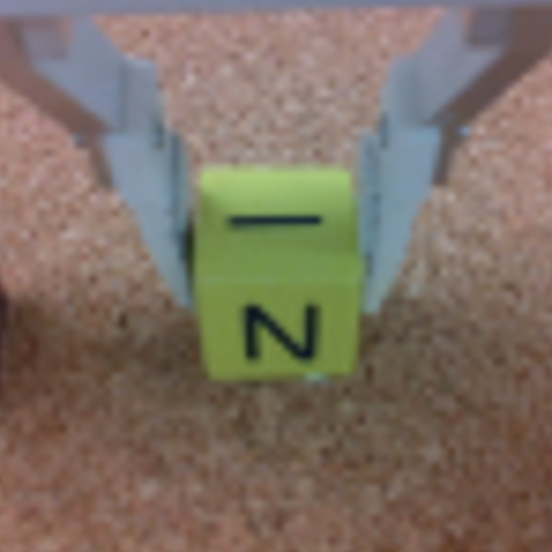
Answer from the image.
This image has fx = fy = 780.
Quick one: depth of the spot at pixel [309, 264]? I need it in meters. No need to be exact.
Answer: ~0.16 meters
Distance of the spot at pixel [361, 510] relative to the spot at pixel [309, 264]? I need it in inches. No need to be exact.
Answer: ~2 inches
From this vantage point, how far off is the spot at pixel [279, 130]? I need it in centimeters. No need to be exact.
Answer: ~23 centimeters
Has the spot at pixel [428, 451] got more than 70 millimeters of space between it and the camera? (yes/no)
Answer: yes
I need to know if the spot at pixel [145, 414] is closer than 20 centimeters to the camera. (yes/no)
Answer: yes
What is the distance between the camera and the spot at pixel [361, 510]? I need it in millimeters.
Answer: ~159 millimeters
